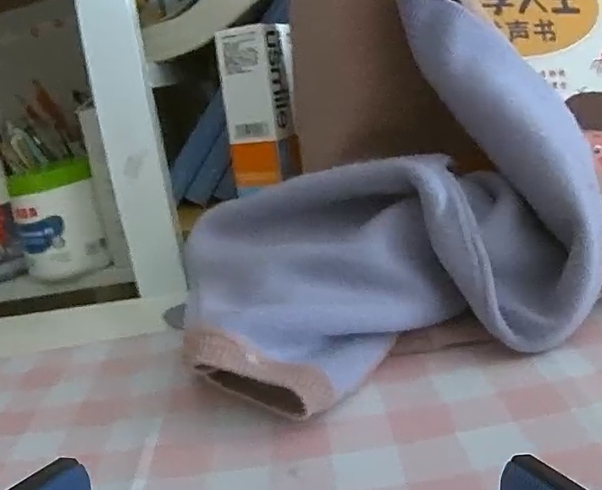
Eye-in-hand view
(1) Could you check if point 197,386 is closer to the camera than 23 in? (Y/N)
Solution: Y
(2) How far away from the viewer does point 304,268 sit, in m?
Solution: about 0.325 m
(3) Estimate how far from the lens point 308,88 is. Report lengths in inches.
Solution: about 16.9 in
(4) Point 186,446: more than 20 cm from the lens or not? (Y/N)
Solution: Y
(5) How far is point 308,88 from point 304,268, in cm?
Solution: about 16.0 cm
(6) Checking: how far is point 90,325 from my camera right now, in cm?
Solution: about 43.9 cm
